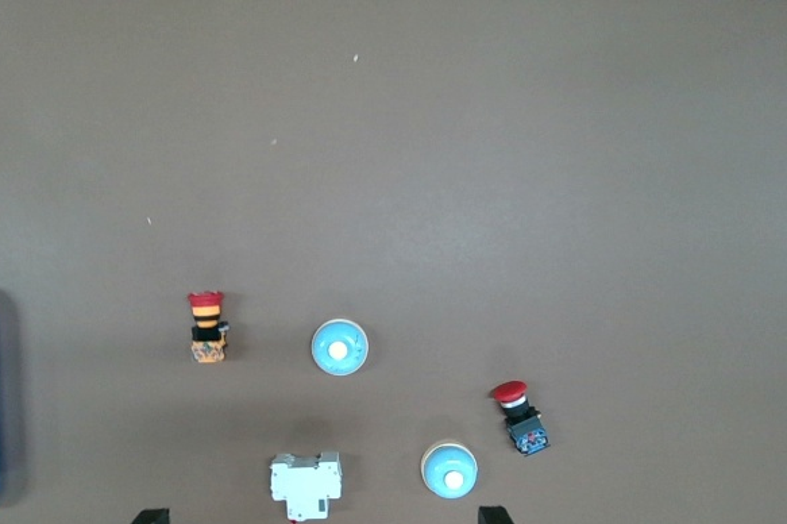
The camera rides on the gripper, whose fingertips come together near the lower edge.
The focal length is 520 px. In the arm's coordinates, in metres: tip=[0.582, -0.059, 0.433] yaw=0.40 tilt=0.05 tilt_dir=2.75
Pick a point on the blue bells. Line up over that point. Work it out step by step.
Blue bells: pixel (340, 349)
Going straight down, the gripper lands at: (358, 351)
Gap right in the picture: about -0.018 m
Gap up in the picture: about 0.004 m
Picture right, in the arm's axes = (cos(yaw), sin(yaw)) = (cos(0.40), sin(0.40)) = (0.921, 0.389)
Picture up, in the arm's axes = (-sin(yaw), cos(yaw)) = (-0.389, 0.921)
Move = gap right * picture right + gap up * picture up = -0.018 * (0.921, 0.389) + 0.004 * (-0.389, 0.921) = (-0.018, -0.003) m
Target = tip + move = (0.582, -0.059) + (-0.018, -0.003) = (0.564, -0.062) m
Length of the move = sqrt((-0.018)^2 + (-0.003)^2) = 0.018 m
Lined up to begin with (within 0.02 m)? 0.018 < 0.02, so yes
